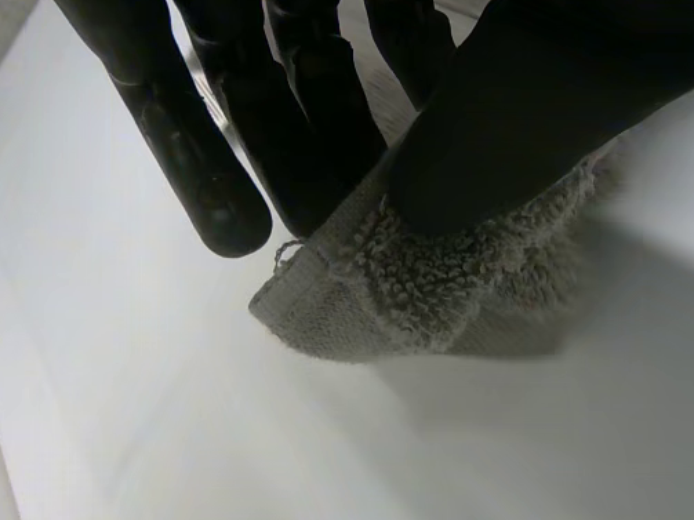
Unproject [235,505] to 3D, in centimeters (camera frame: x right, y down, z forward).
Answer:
(-4.6, 10.2, 22.9)

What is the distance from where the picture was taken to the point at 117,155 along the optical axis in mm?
387

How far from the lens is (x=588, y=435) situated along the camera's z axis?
0.15 metres

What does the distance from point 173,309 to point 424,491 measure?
0.17 meters

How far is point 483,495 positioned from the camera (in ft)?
0.55

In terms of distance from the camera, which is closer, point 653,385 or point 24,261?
point 653,385

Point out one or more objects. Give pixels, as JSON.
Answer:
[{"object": "towel", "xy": [406, 286]}]

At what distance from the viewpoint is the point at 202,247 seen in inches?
11.50

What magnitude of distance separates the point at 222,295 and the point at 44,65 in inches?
16.39

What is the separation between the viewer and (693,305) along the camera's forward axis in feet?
0.49

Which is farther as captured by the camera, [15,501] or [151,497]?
[15,501]

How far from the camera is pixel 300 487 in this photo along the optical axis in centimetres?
21.2

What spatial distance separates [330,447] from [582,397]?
96 mm

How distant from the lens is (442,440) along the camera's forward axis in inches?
7.15

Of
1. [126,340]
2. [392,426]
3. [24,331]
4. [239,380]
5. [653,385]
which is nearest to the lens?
[653,385]

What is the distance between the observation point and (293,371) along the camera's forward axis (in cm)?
23.0

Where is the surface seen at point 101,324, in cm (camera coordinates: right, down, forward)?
(-14.7, 3.9, 33.3)

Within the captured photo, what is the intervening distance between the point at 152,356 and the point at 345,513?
14.6 cm
